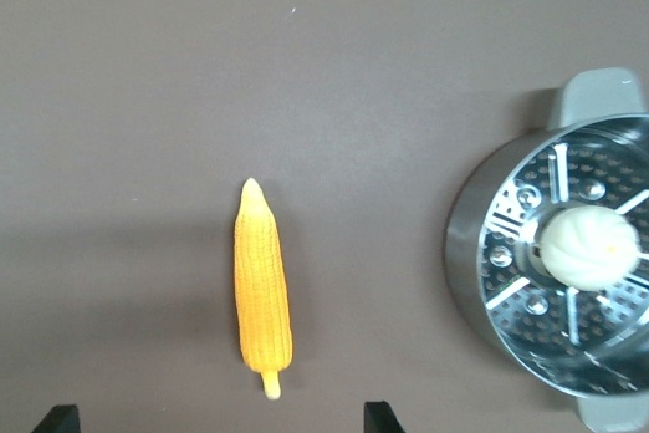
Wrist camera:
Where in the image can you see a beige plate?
I can't spot any beige plate.
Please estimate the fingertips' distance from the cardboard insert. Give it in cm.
I don't see a cardboard insert.
